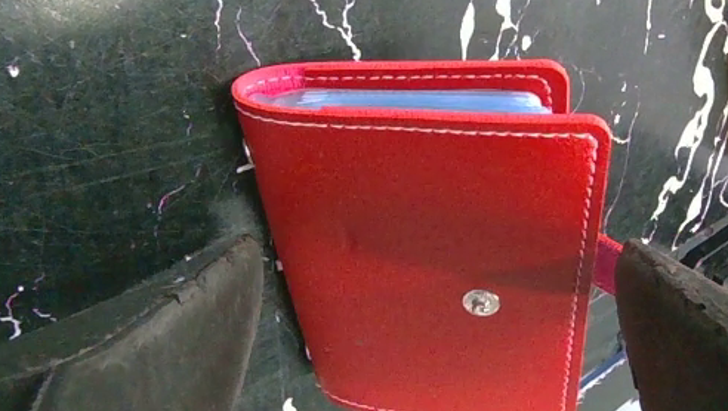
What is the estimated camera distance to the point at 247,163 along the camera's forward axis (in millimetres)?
157

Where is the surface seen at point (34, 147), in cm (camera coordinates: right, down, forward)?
(-6.2, -1.1, 12.9)

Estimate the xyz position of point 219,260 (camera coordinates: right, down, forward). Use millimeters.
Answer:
(-27, 11, 130)

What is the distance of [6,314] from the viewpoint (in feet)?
0.466

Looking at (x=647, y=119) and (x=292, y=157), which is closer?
(x=292, y=157)

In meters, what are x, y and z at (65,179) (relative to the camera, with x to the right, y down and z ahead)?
(-0.059, -0.005, 0.135)

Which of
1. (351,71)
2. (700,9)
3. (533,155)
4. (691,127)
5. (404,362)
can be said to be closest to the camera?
(533,155)

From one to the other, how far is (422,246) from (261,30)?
6.0 cm

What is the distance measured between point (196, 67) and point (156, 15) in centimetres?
1.4

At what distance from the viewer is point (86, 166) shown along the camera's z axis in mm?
136

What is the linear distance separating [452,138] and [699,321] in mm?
57

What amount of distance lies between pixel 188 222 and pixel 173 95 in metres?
0.032

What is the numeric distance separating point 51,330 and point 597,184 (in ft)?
0.319

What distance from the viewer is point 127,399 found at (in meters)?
0.094

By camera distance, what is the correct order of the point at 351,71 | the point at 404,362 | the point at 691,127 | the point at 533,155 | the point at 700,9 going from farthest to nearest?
the point at 691,127 → the point at 700,9 → the point at 404,362 → the point at 351,71 → the point at 533,155

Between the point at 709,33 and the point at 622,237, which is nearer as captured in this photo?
the point at 709,33

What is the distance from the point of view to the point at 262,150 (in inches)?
5.65

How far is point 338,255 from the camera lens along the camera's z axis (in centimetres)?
15.6

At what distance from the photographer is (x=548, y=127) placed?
11.9 cm

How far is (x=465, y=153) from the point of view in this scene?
12.8 cm

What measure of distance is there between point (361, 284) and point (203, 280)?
0.050 metres

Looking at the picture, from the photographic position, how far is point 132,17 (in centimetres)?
12.7
